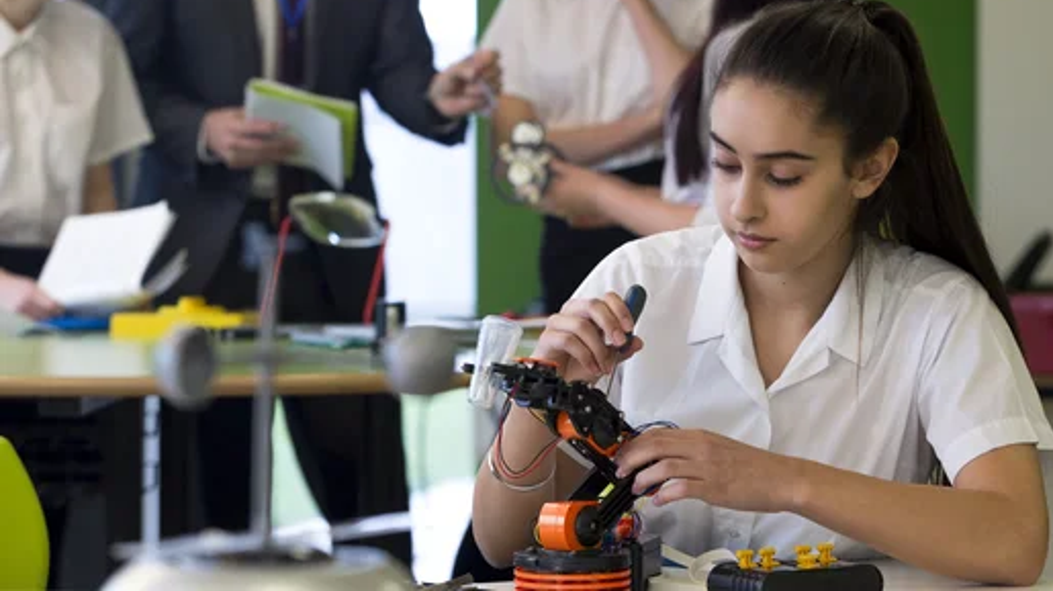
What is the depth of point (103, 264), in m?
3.756
